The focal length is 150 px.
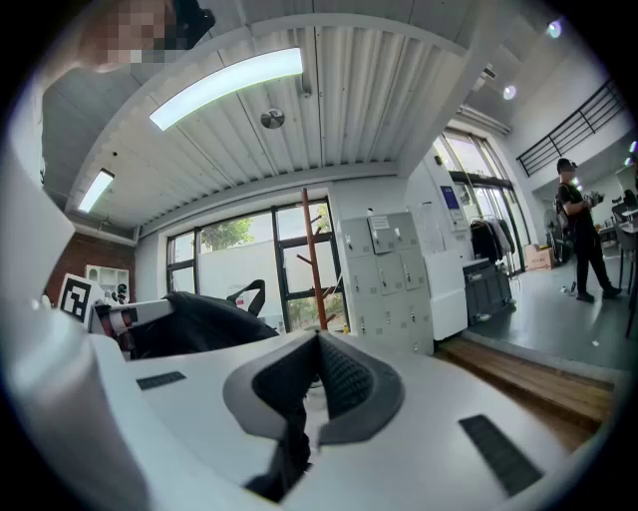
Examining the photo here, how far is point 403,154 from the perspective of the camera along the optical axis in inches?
76.76

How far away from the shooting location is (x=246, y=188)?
215.3 cm

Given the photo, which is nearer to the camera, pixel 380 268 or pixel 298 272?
pixel 380 268

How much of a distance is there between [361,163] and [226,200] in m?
2.28

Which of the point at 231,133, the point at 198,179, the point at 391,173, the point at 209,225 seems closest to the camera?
the point at 231,133

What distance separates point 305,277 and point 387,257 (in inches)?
50.37

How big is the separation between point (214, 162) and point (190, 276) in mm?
2150

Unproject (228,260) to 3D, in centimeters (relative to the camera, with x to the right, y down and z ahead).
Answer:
(-160.6, 10.3, 240.0)

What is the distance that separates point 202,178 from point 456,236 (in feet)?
13.77

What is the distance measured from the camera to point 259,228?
249.6cm

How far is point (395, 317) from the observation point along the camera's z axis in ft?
4.82

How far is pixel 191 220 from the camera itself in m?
2.25

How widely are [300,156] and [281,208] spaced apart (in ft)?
3.10

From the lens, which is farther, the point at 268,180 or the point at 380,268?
the point at 268,180

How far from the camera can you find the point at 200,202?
2.16 metres

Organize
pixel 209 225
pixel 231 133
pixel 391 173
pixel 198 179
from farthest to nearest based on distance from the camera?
pixel 209 225, pixel 391 173, pixel 198 179, pixel 231 133

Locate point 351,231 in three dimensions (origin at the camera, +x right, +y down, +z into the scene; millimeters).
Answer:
(339, -264, 1621)

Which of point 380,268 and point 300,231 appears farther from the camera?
point 300,231

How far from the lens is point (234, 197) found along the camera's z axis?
7.022 feet

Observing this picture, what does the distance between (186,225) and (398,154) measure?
4.02 meters

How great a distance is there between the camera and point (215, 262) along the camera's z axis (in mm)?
2402

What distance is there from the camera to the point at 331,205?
2222mm

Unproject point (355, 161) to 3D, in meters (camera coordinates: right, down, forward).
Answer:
(0.556, -1.498, 2.145)
